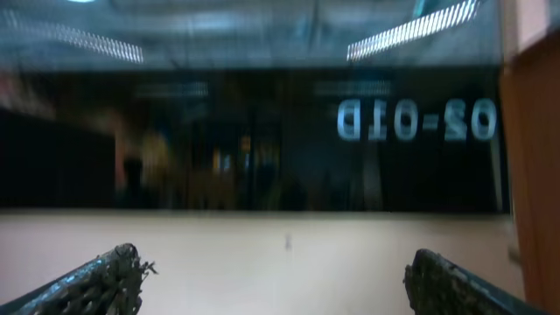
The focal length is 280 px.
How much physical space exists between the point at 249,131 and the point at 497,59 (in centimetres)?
68.3

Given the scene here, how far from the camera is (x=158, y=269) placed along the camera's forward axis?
2.420ft

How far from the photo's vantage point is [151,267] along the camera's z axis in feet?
2.428

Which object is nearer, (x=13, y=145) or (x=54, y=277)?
(x=54, y=277)

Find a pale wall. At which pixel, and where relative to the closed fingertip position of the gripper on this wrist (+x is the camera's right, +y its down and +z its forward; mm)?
(280, 254), offset (8, 214, 629)

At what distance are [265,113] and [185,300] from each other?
536 millimetres

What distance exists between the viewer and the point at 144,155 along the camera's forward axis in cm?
79.9

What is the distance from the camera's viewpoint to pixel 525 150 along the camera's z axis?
0.680m

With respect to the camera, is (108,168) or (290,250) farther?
(108,168)

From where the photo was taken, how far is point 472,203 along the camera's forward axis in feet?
2.444

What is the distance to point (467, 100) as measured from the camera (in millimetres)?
771

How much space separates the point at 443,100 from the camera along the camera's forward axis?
2.545ft

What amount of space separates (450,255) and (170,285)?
711 mm

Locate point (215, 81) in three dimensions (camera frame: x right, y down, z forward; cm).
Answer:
(-17.5, -21.1, 80.4)

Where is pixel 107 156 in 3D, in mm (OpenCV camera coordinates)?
(-485, -1, 803)

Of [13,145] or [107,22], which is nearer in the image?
[107,22]

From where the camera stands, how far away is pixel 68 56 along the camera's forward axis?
0.801 metres

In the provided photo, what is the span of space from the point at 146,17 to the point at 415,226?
888mm
